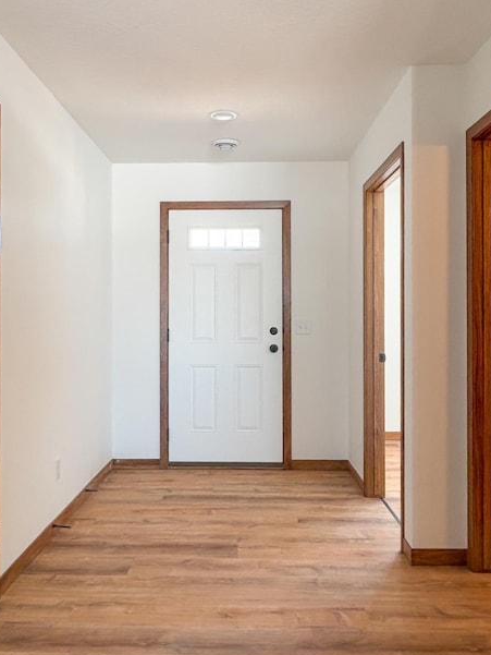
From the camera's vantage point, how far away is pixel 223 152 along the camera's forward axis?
14.4 feet

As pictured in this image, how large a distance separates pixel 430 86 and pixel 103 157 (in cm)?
246

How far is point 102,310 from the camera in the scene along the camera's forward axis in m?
4.45

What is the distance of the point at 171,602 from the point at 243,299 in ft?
8.77

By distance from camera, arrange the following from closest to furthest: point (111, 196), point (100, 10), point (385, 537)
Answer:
point (100, 10), point (385, 537), point (111, 196)

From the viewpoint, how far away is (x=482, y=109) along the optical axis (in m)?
2.75

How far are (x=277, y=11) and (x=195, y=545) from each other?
2539 millimetres

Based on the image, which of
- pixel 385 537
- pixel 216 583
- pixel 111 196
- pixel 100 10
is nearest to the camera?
pixel 100 10

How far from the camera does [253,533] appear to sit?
337 centimetres

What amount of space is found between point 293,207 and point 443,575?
2.88 meters

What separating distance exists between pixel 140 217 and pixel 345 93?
2088mm

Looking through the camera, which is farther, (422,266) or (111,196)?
(111,196)

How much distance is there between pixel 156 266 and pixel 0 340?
7.74 ft

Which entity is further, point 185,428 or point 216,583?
point 185,428

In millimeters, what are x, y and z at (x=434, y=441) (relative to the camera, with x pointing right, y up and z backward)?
(909, -548, -2988)

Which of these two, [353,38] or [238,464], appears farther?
[238,464]

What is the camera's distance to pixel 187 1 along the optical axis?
2.20 meters

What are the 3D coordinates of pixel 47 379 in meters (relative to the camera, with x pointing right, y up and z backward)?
(-1.05, -0.27, -3.14)

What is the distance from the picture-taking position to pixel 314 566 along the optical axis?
9.63 ft

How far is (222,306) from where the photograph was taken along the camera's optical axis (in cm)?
481

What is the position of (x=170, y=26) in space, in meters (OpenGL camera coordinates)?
(-0.31, 1.22, -2.40)

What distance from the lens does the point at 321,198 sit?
4.80 m

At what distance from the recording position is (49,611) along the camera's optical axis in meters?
2.42
